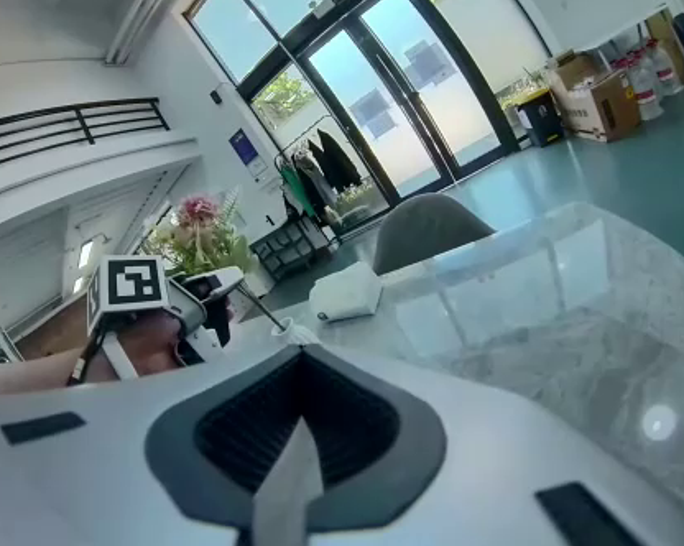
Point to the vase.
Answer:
(277, 337)

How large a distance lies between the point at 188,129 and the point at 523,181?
4.470 metres

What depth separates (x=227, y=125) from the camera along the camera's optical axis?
9.286 feet

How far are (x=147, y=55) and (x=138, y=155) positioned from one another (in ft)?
7.264

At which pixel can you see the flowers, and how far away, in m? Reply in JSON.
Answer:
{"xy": [196, 221], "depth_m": 0.315}

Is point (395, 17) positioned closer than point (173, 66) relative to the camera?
Yes

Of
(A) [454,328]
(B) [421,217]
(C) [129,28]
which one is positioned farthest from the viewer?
(C) [129,28]

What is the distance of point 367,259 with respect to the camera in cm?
272.7

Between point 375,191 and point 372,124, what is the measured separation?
34.99 inches

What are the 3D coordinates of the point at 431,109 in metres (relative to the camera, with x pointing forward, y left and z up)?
(2.472, -1.117, 1.859)

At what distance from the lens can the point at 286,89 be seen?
8.759ft

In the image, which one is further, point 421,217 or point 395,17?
point 395,17

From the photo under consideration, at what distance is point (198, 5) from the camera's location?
79.68 inches

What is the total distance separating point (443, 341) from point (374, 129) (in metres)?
3.066

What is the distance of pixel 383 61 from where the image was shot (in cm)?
226.6

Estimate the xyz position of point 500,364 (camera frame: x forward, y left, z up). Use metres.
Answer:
(0.262, -0.178, -0.107)

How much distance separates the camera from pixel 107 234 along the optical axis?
3491 millimetres

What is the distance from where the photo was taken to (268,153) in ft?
9.639

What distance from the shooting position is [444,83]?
2263mm
